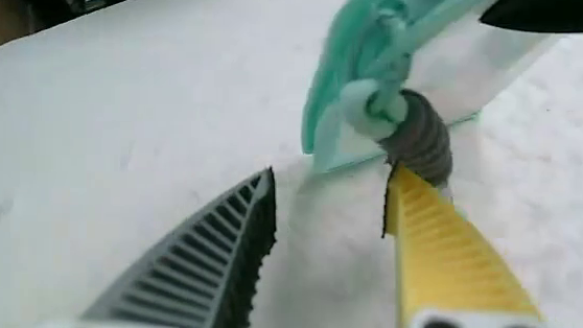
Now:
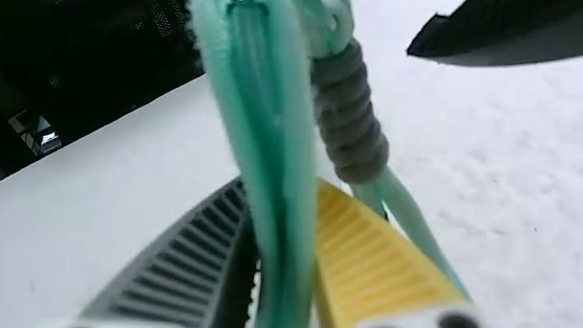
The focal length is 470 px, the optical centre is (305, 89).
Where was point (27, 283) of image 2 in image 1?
[70, 129]
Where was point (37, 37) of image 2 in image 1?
out of view
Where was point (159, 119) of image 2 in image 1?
out of view
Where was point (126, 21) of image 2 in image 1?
out of view
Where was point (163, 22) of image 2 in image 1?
out of view
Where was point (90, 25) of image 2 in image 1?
out of view
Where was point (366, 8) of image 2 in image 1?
out of view
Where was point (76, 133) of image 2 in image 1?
out of view
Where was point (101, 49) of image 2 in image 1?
out of view
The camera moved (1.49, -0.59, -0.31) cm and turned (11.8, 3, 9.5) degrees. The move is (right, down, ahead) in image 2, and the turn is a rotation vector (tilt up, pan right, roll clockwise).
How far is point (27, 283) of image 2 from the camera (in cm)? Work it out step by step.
Match in image 1: (70, 129)
Lens distortion: small
With the camera's turn undone = (70, 129) rotated by (-11.8, -3, -9.5) degrees = (45, 276)
Disparity in x = 45 - 27 = 18 px
Pixels from centre = 45 - 305 = -260 px
Depth = (focal length · move right - pixels from centre · move ahead) / disparity = (470 · 1.49 - (-260) · (-0.31)) / 18 = (700.3 - 80.6) / 18 = 619.7 / 18 = 34.4 cm
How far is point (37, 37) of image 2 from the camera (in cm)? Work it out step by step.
Match in image 1: out of view, so can't triangulate
Depth ≈ 54.1 cm
